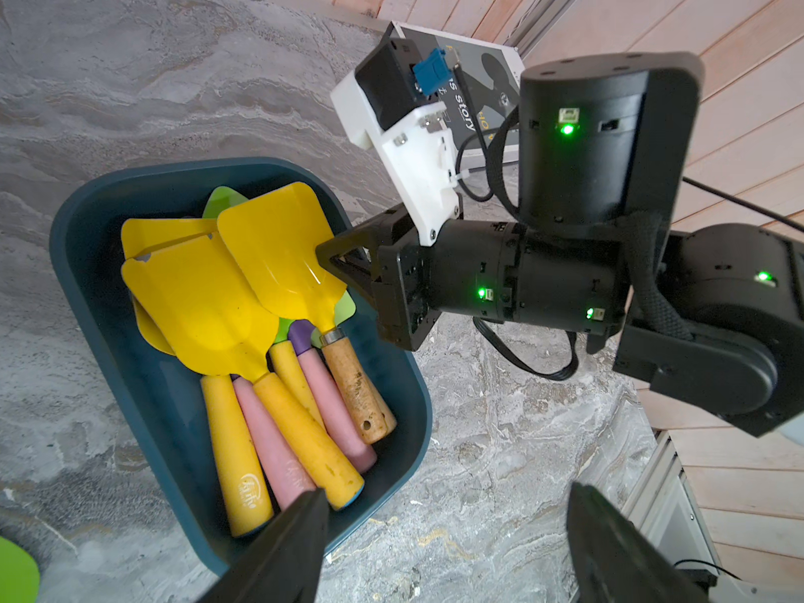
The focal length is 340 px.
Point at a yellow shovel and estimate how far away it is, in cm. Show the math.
Position in the image: (273, 229)
Edge pixels: (257, 197), (391, 430)
Apparent size = sqrt((391 - 257)^2 + (430 - 197)^2) = 269 px
True size: about 18.4 cm
Depth = focal length * true size / apparent size = 340 * 18.4 / 269 = 23.3 cm
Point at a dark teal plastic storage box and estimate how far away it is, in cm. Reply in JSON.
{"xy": [156, 388], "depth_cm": 22.5}
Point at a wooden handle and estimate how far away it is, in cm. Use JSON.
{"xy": [350, 378], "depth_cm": 26.0}
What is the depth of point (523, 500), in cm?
38.7
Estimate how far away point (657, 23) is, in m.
0.50
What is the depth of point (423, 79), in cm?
15.9
